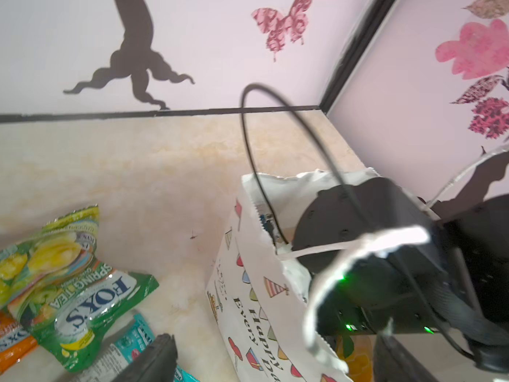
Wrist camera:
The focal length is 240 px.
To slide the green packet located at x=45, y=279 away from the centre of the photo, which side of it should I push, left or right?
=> right
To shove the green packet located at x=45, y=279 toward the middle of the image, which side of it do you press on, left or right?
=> left
